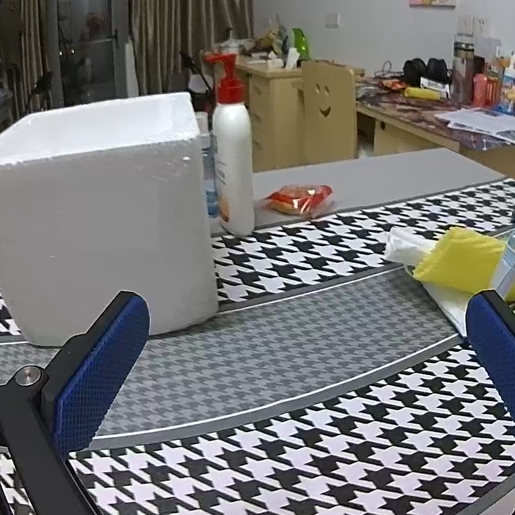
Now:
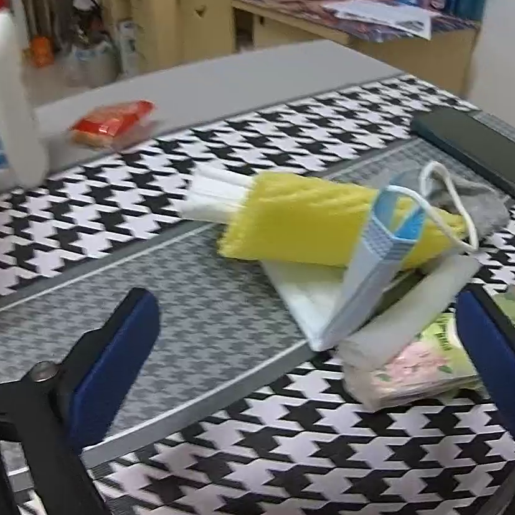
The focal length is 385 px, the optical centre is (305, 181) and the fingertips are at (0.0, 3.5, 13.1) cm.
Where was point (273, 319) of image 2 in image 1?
[436, 322]
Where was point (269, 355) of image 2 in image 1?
[437, 340]
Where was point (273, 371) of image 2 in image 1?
[440, 348]
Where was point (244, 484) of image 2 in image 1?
[425, 407]
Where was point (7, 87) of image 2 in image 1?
[244, 157]
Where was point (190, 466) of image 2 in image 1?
[392, 398]
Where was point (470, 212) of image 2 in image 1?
out of view
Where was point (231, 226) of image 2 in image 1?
[423, 261]
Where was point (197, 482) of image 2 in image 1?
[396, 406]
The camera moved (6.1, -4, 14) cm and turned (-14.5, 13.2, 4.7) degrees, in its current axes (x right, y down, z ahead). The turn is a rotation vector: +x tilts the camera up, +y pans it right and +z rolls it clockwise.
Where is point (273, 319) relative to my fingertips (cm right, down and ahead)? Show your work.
Match in image 1: (436, 322)
Lens distortion: too large to triangulate
Depth: about 19.4 cm
Right of the camera: about -1.7 cm
Down from the camera: about 7.3 cm
Offset = (right, down, depth) - fingertips = (-1.7, 7.3, 19.4) - (0.0, 3.5, 13.1) = (-1.7, 3.8, 6.3) cm
Between the fingers? no
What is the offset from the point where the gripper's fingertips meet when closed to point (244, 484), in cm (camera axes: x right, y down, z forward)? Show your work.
Match in image 1: (425, 407)
Lens distortion: too large to triangulate
Depth: about 12.2 cm
Right of the camera: about -2.6 cm
Down from the camera: about 12.6 cm
Offset = (right, down, depth) - fingertips = (-2.6, 12.6, 12.2) - (0.0, 3.5, 13.1) = (-2.6, 9.1, -0.9) cm
Between the fingers? no
